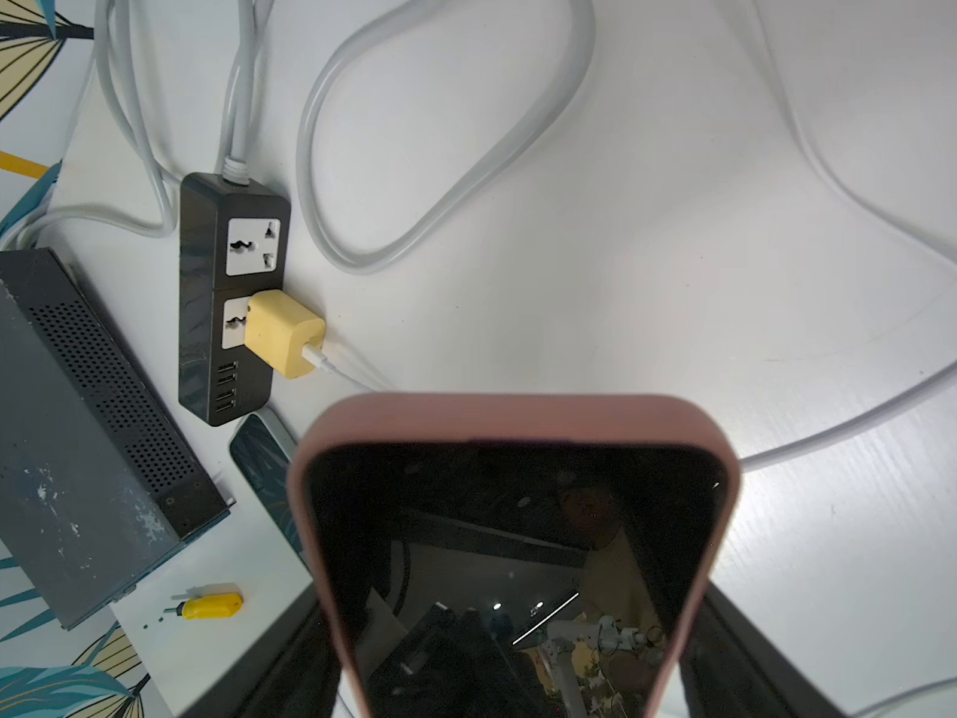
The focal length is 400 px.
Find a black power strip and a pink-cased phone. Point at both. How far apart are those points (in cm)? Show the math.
Black power strip: at (233, 220), depth ≈ 23.7 cm
Pink-cased phone: at (372, 417), depth ≈ 6.3 cm
Offset in the image plane ≈ 16.3 cm
Depth offset = 23.7 - 6.3 = 17.4 cm
Total distance = √(offset in the image plane² + depth offset²) = √(16.3² + 17.4²) = 23.8 cm
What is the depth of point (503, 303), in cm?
22.3
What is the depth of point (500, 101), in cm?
19.6
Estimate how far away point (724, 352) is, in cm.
18.4
